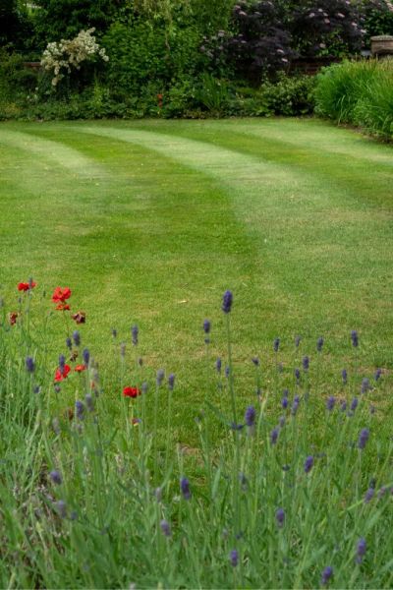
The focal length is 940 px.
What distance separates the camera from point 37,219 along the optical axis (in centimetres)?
925

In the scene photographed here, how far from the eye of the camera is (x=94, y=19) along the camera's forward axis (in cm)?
2141

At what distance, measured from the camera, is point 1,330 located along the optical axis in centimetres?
437

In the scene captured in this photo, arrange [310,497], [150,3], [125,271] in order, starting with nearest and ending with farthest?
[310,497] < [125,271] < [150,3]

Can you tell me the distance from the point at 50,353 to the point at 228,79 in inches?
648

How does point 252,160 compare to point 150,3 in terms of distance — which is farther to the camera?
point 150,3

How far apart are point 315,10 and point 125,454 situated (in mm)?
19262

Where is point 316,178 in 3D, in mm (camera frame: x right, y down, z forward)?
(1445, -1398, 11234)

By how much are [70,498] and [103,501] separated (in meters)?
0.31

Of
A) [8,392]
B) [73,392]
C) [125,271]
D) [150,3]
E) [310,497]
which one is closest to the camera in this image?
[310,497]

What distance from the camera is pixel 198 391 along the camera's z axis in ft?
16.3

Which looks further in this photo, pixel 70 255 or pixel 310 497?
pixel 70 255

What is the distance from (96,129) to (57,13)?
18.9ft

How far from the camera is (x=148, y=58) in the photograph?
20.5m

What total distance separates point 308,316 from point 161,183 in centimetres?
537

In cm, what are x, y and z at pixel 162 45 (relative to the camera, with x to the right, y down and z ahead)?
(-75, -548, 2059)

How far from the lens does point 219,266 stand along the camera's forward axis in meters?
7.40

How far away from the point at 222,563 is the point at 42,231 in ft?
22.3

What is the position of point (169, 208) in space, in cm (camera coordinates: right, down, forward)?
(-28, -89, 970)

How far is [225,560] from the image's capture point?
7.16 ft

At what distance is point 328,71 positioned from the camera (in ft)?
59.2

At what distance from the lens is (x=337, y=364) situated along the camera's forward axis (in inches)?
209

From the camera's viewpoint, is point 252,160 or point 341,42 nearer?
point 252,160
